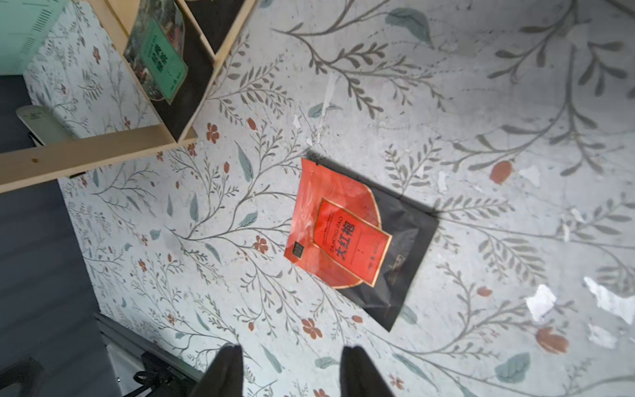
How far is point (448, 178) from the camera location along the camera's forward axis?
16.8cm

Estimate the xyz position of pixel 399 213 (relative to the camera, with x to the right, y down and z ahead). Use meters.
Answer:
(0.046, 0.007, 0.184)

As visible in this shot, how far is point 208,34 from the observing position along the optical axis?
19.3 cm

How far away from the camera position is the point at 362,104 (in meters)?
0.18

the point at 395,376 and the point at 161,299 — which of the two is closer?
the point at 395,376

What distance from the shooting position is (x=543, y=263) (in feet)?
0.52

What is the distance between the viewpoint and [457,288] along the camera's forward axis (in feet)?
0.60

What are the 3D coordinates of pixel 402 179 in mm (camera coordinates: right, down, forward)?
(47, -10, 182)

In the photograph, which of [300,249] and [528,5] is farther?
[300,249]

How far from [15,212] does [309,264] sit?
0.59 metres

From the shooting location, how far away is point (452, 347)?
19.6 cm

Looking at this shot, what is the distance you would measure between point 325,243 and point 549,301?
12.1 centimetres

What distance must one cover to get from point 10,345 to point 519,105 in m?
0.77

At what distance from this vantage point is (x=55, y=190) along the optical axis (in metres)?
0.56

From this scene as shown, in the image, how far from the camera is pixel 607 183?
0.445 feet

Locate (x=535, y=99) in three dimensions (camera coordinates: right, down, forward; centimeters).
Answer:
(9.1, -3.9, 13.9)

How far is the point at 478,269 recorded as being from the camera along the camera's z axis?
0.17 meters

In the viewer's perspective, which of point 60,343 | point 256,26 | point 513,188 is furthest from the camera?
point 60,343

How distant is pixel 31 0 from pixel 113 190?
215 mm

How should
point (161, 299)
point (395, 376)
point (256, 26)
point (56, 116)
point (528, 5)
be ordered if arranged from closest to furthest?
point (528, 5) → point (256, 26) → point (395, 376) → point (161, 299) → point (56, 116)

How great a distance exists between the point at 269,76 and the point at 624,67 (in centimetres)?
17.2

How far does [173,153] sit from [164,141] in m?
0.06

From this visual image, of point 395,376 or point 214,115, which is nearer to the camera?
point 395,376
